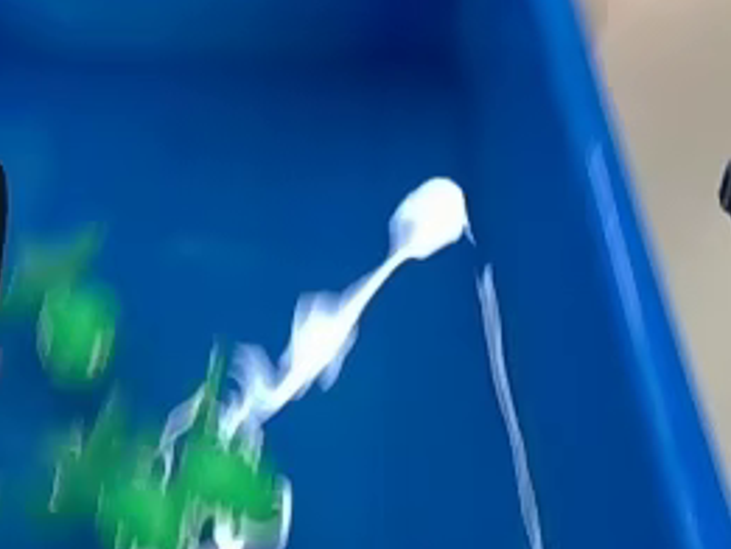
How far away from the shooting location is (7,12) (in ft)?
0.931

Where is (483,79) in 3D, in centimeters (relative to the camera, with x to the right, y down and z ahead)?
(2.9, -4.9, 27.3)

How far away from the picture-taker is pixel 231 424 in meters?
0.229

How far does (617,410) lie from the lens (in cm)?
18.8

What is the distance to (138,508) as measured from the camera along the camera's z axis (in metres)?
0.212

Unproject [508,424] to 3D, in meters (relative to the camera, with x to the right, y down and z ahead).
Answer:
(0.030, 0.031, 0.237)

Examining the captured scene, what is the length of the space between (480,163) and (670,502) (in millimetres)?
120

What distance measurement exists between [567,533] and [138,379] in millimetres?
91

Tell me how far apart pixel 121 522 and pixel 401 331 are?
7.6cm

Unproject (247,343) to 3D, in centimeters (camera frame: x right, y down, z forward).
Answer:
(-2.6, 1.4, 24.3)

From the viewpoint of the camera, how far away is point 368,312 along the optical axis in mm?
254

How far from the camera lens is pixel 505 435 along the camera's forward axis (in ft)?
0.778

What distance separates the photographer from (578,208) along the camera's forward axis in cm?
20.4

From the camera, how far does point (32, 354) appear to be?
0.237 metres

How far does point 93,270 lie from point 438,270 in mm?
80

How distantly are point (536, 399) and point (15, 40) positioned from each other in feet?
0.555

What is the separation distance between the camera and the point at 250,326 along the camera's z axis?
0.246 m
